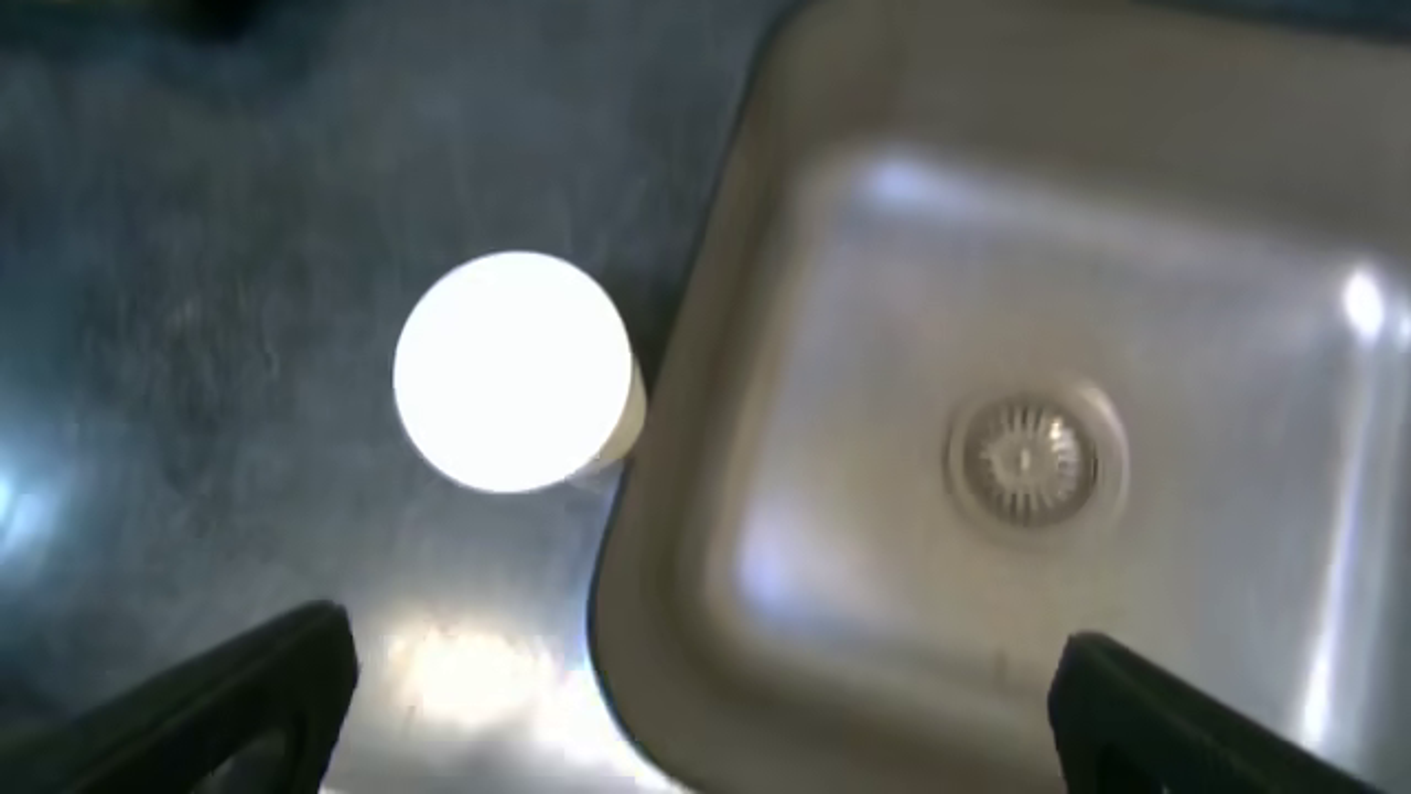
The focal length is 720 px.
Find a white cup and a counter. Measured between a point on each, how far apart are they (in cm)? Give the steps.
White cup: pixel (514, 369), depth ≈ 21.7 cm
Counter: pixel (199, 199), depth ≈ 33.7 cm
Gap in the image plane ≈ 19.9 cm
Depth gap = 33.7 - 21.7 = 12.0 cm
Distance = sqrt(gap in the image plane^2 + depth gap^2) = sqrt(19.9^2 + 12.0^2) = 23.2 cm
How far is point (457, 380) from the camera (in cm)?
21.7
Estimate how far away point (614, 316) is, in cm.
21.8
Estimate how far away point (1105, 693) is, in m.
0.086
